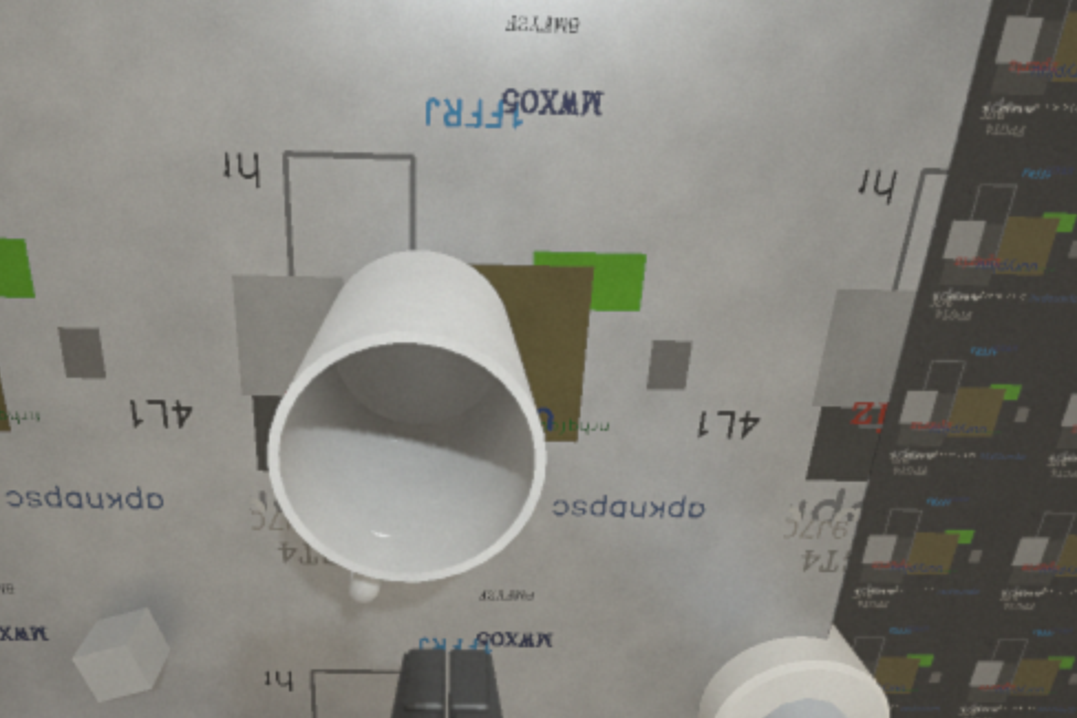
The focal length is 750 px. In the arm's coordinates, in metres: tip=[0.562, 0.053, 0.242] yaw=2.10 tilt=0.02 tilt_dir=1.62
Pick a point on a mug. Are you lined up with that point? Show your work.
Mug: pixel (409, 427)
Spot straight below the gripper: (444, 396)
Gap right in the picture ≈ -0.015 m
Gap up in the picture ≈ -0.012 m
Picture right, in the arm's axes = (cos(yaw), sin(yaw)) = (cos(2.10), sin(2.10)) = (-0.505, 0.863)
Picture up, in the arm's axes = (-sin(yaw), cos(yaw)) = (-0.863, -0.505)
Move = gap right × picture right + gap up × picture up = -0.015 × (-0.505, 0.863) + (-0.012) × (-0.863, -0.505) = (0.018, -0.007) m
Target = tip + move = (0.562, 0.053) + (0.018, -0.007) = (0.580, 0.046) m
Distance to move = √(0.018² + (-0.007)²) = 0.019 m
Lined up (within 0.02 m)? 0.019 < 0.02, so yes
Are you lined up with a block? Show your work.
Block: pixel (122, 655)
Spot straight below the gripper: (444, 396)
Gap right in the picture ≈ -0.147 m
Gap up in the picture ≈ -0.118 m
Picture right, in the arm's axes = (cos(yaw), sin(yaw)) = (cos(2.10), sin(2.10)) = (-0.505, 0.863)
Picture up, in the arm's axes = (-sin(yaw), cos(yaw)) = (-0.863, -0.505)
Move = gap right × picture right + gap up × picture up = -0.147 × (-0.505, 0.863) + (-0.118) × (-0.863, -0.505) = (0.176, -0.067) m
Target = tip + move = (0.562, 0.053) + (0.176, -0.067) = (0.738, -0.014) m
Distance to move = √(0.176² + (-0.067)²) = 0.188 m
Lined up (within 0.02 m)? 0.188 ≥ 0.02, so no
